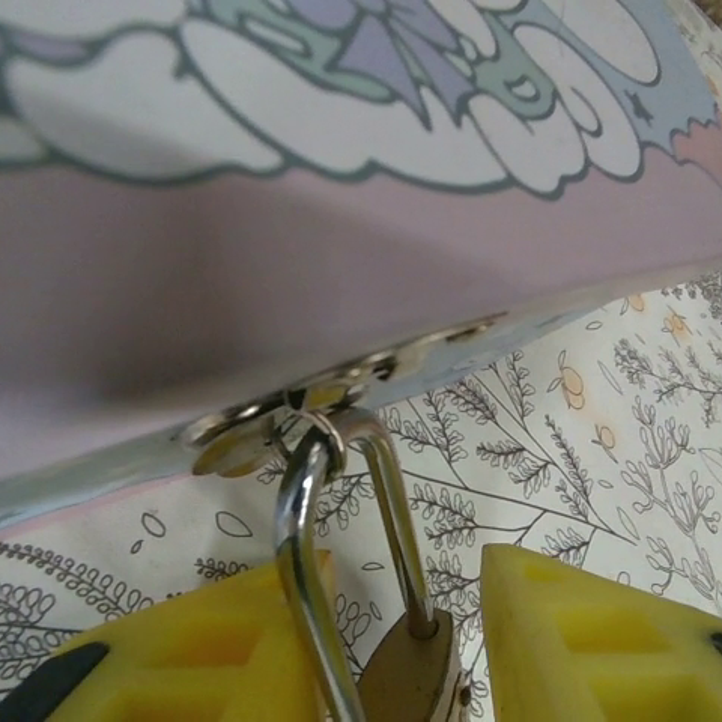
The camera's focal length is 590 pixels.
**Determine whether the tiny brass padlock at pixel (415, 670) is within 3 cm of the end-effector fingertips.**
Yes

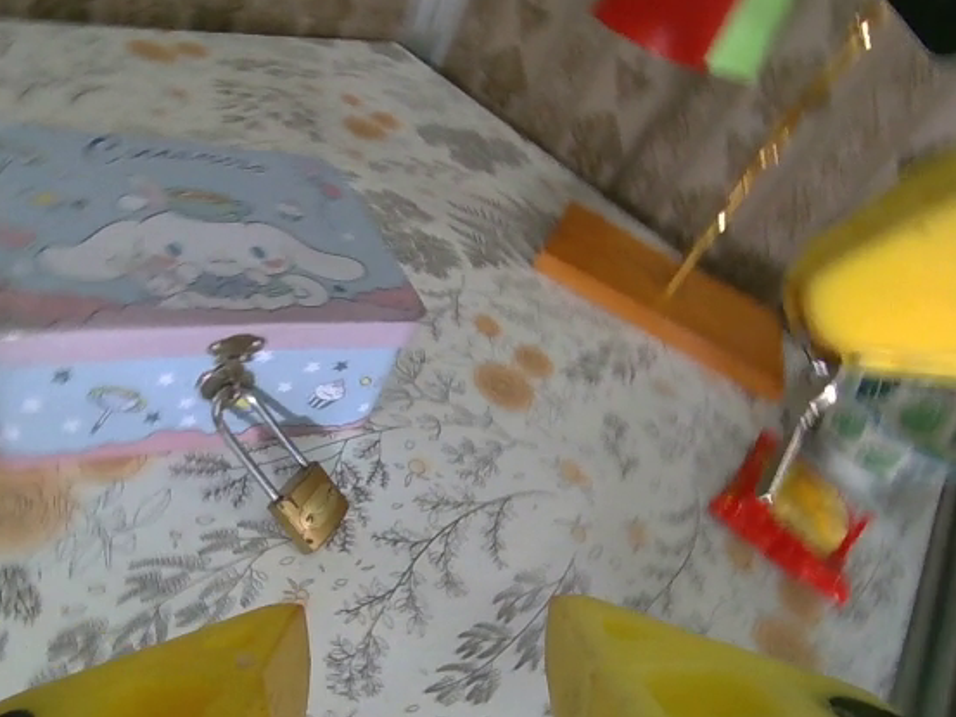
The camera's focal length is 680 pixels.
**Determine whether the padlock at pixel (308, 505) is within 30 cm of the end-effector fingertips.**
Yes

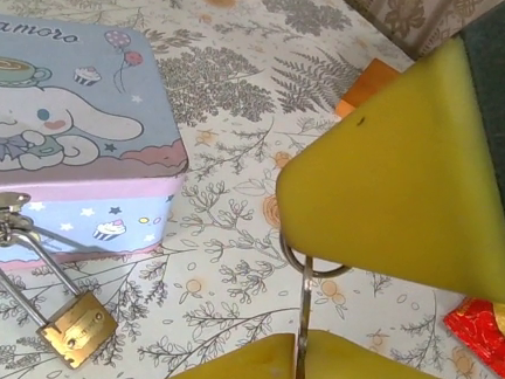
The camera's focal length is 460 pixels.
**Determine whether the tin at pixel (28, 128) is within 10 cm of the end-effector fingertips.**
No

